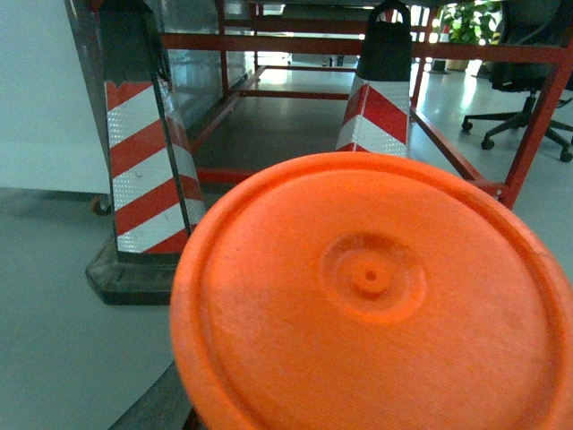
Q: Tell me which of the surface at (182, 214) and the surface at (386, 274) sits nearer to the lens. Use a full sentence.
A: When the surface at (182, 214) and the surface at (386, 274) are compared by distance to the camera, the closer is the surface at (386, 274).
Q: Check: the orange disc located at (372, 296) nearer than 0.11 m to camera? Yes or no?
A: Yes.
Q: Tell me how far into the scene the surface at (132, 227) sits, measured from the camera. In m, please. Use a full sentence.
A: Looking through the camera, the surface at (132, 227) is about 0.871 m away.
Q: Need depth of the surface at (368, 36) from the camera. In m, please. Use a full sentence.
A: The z-distance from the camera to the surface at (368, 36) is 0.777 m.
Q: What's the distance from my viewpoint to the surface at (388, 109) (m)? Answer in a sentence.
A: The distance from the camera to the surface at (388, 109) comes out to 0.803 m.
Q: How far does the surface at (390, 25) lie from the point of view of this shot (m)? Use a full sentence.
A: In camera coordinates, the surface at (390, 25) has a depth of 0.760 m.
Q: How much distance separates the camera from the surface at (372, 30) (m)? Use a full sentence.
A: In this image, the depth of the surface at (372, 30) is roughly 0.768 m.
